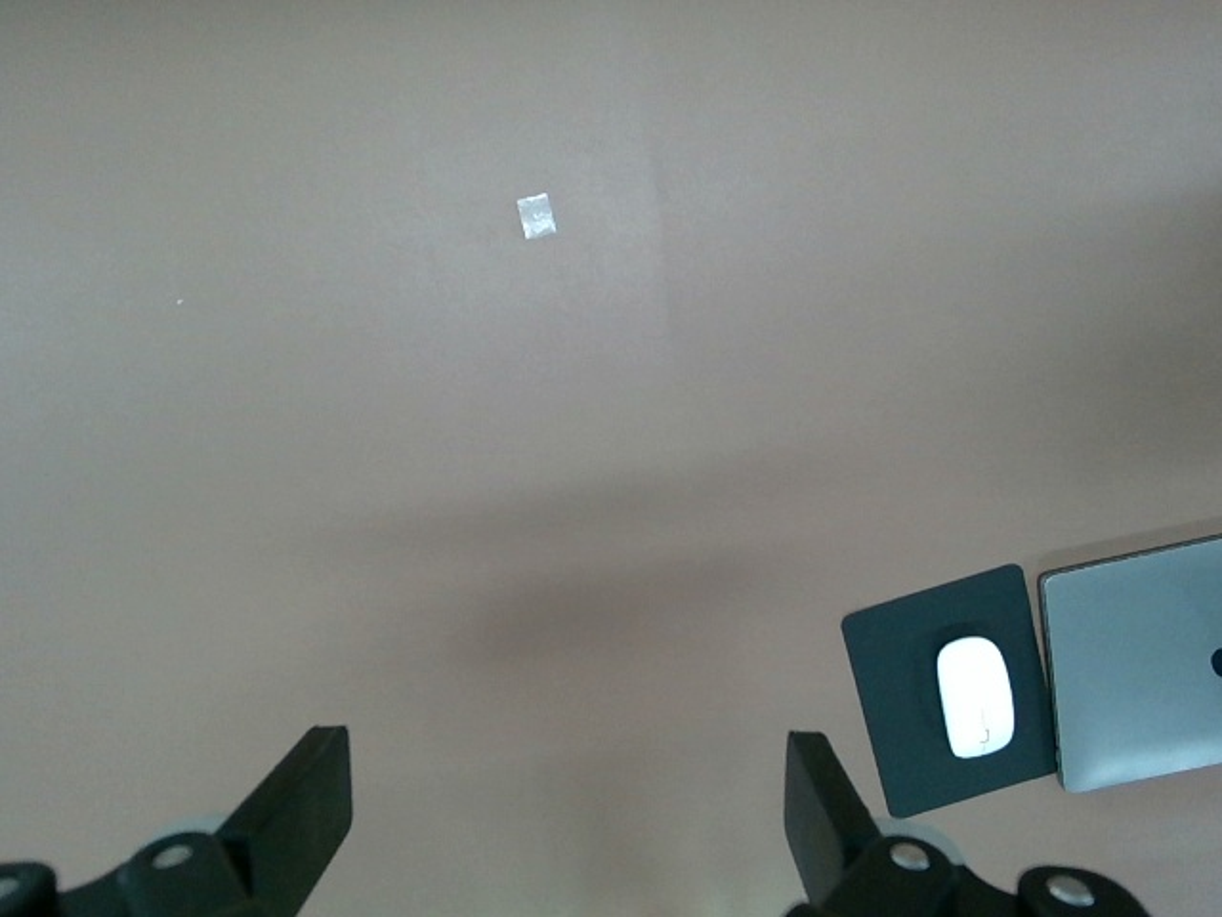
Would swinging the camera right bring the mouse closer to the middle of the image?
=> yes
If the laptop were shoved to the left across the picture, would it head toward the edge or the middle?
=> the middle
